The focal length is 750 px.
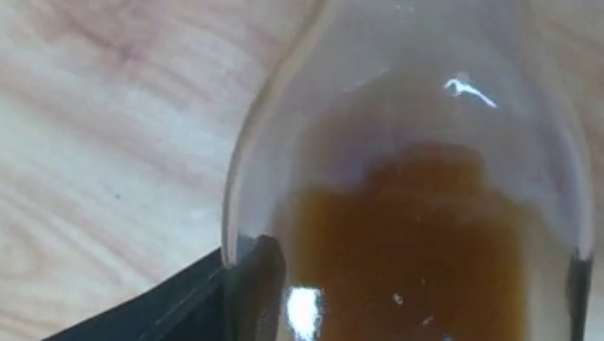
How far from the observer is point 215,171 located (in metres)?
0.159

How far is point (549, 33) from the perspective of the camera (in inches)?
5.36

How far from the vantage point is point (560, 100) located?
13.7 cm

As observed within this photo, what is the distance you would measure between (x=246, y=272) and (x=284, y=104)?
3.0cm

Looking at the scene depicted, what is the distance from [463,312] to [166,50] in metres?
0.079

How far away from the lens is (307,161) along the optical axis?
4.98 inches

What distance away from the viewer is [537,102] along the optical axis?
0.133 m

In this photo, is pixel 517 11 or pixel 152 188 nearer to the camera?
pixel 517 11

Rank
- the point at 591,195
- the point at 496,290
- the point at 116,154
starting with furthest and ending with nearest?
the point at 116,154 → the point at 591,195 → the point at 496,290

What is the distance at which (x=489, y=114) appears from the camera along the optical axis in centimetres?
12.5

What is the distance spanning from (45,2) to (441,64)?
80mm

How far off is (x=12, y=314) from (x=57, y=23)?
6.7 cm

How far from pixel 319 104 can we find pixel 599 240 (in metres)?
0.065

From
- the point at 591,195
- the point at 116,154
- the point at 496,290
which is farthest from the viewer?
the point at 116,154

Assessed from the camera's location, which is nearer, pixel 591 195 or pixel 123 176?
pixel 591 195

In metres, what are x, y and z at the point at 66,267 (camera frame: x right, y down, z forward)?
(-0.050, 0.021, 0.173)

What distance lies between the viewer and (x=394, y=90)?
125 millimetres

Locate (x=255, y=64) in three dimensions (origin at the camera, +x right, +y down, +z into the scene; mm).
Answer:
(-8, -21, 151)

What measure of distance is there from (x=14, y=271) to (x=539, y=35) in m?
0.123

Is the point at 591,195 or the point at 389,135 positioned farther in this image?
the point at 591,195

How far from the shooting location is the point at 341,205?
0.121 meters

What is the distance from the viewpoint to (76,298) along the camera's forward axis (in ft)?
0.574

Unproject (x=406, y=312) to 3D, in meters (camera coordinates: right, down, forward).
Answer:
(0.017, 0.023, 0.117)
